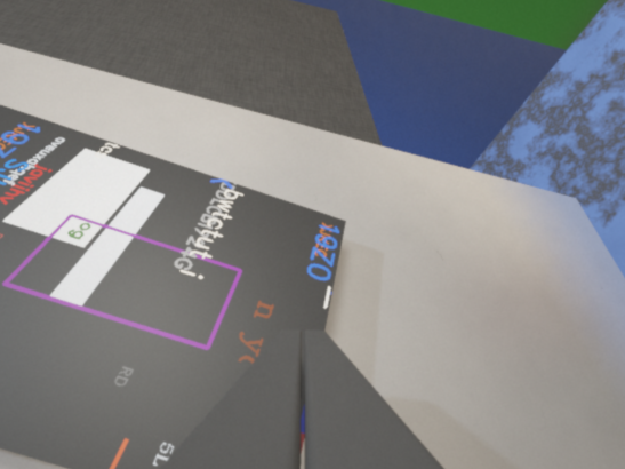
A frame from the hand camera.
Judging by eye, the book at x=105, y=293 is 0.112m from the camera.
From the camera's viewpoint, the closer of the surface at x=127, y=251 and the surface at x=23, y=92 is the surface at x=127, y=251.
In this image, the depth of the surface at x=45, y=77 is roughly 0.203m.
The depth of the surface at x=245, y=153 is 0.206m.
The surface at x=202, y=118 is at a depth of 0.217m.
The image puts the surface at x=440, y=254 at a depth of 0.195m.
The camera sees the surface at x=385, y=245 at a depth of 0.188m.
